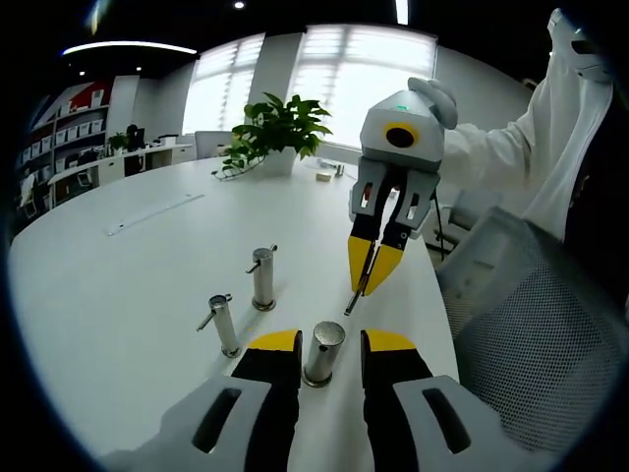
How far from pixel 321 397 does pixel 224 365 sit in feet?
0.276

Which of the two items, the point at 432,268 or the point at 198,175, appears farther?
the point at 198,175

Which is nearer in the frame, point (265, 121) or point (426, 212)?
point (426, 212)

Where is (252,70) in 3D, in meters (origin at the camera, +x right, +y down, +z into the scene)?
(-1.118, -2.506, 2.152)

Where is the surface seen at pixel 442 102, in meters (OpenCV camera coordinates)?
(0.092, -0.111, 0.122)

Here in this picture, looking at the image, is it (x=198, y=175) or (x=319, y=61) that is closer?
(x=198, y=175)

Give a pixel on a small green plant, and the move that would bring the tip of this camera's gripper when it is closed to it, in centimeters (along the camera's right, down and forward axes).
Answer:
[275, 126], offset (-21.1, -51.1, 60.4)

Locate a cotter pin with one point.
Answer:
(355, 297)

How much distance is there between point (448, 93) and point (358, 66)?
2608 millimetres

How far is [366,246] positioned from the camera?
17.6 cm

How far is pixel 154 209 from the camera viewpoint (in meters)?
0.353

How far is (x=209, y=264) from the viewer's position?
250mm

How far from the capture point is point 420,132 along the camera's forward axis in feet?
0.432

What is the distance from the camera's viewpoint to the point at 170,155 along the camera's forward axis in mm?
2189

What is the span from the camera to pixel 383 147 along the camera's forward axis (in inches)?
6.38

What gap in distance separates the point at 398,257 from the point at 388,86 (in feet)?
8.353

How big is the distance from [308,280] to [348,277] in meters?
0.058

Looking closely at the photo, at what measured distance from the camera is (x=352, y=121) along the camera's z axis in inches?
84.33

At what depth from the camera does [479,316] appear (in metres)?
0.224
